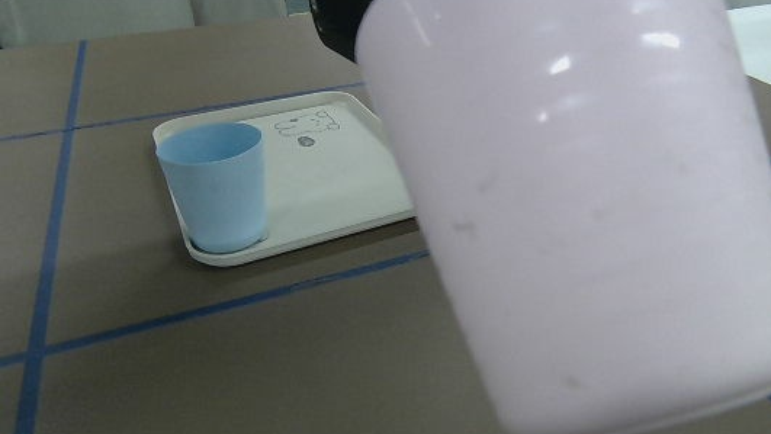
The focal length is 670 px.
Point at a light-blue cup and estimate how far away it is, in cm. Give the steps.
Location: (211, 211)
Edge pixels: (207, 126), (221, 251)
Size in the image = sqrt((221 - 207)**2 + (251 - 126)**2) = 126 px
Real size ~ 9.8 cm
Depth = focal length * real size / size in the image = 670 * 9.8 / 126 = 52.1 cm
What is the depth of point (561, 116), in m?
0.131
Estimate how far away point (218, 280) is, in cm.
49.5
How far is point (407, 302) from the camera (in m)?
0.469
